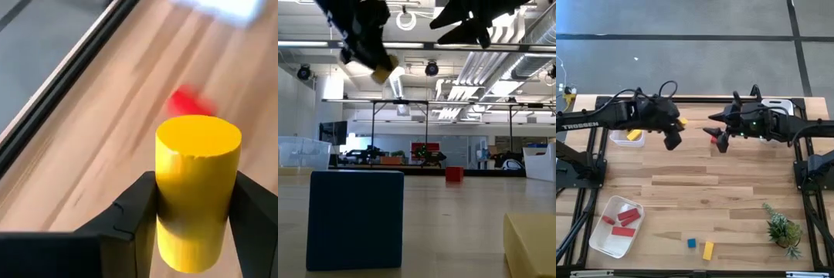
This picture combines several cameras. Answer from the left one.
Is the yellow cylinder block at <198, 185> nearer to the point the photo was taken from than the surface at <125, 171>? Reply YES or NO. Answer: YES.
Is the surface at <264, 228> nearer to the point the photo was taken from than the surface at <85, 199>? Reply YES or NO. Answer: YES.
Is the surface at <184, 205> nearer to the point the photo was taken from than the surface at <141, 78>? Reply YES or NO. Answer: YES.
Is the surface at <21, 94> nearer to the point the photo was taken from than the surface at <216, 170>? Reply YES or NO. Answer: NO.
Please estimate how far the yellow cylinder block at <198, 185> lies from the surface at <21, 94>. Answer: 161.2 centimetres.
